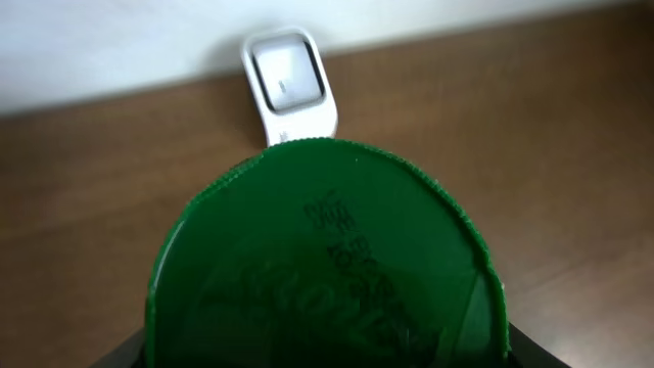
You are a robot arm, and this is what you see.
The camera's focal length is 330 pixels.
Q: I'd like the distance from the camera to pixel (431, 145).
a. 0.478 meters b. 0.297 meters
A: a.
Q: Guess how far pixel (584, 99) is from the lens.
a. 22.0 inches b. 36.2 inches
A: a.
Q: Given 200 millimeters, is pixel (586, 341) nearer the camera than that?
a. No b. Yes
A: a.
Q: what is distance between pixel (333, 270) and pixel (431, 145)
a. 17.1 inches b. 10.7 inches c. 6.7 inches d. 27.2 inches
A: a.
